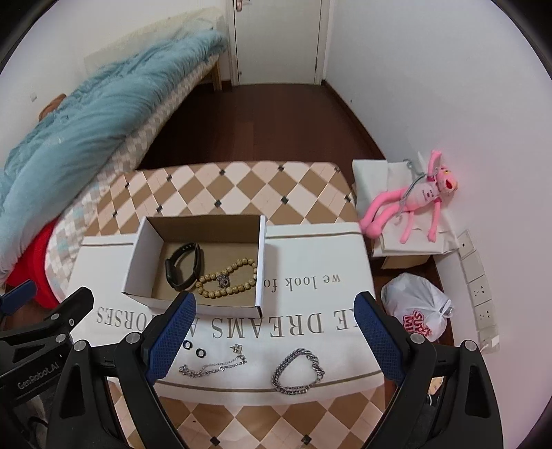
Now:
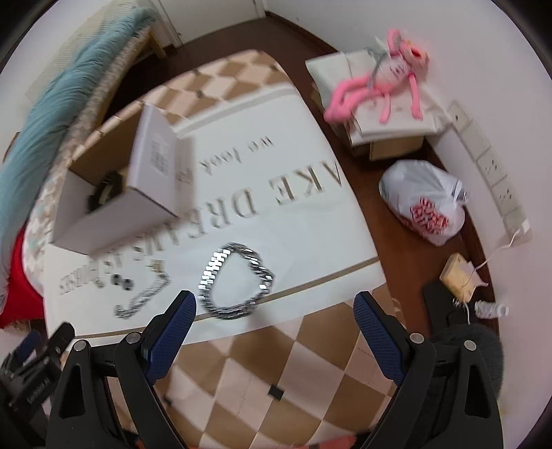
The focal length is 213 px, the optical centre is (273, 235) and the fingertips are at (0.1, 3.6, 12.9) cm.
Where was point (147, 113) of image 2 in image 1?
[262, 227]
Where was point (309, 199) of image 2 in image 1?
[356, 330]
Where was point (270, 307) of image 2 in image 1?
[317, 390]
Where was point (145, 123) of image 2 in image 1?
[262, 239]
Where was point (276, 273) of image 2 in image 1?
[325, 371]
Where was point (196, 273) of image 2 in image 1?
[270, 362]
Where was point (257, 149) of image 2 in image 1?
[329, 282]
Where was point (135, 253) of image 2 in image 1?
[213, 330]
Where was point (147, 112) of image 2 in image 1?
[262, 226]
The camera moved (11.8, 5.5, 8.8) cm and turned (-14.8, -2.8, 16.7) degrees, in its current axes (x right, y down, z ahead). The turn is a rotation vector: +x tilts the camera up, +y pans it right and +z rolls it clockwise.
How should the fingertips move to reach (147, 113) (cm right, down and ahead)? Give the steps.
In image 1: (262, 227)
Lens distortion: too large to triangulate
Depth by eye ~ 16.5 cm
Right of the camera ~ -13.1 cm
Down from the camera ~ -12.6 cm
From the fingertips = (right, down, depth) - fingertips = (-13.1, -12.6, 16.5) - (0.1, 3.6, 12.9) = (-13.2, -16.2, 3.6) cm
Is that point where the fingertips would close? no
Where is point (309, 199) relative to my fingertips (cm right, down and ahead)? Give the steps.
In image 1: (356, 330)
Lens distortion: too large to triangulate
Depth by eye ~ 18.8 cm
Right of the camera = (x - centre x) * depth / focal length = (309 - 273) * 18.8 / 213 = 3.2 cm
Down from the camera = (y - centre y) * depth / focal length = (199 - 235) * 18.8 / 213 = -3.2 cm
From the fingertips = (right, down, depth) - fingertips = (3.2, -3.2, 18.8) - (0.1, 3.6, 12.9) = (3.1, -6.8, 5.9) cm
Is that point where the fingertips would close? no
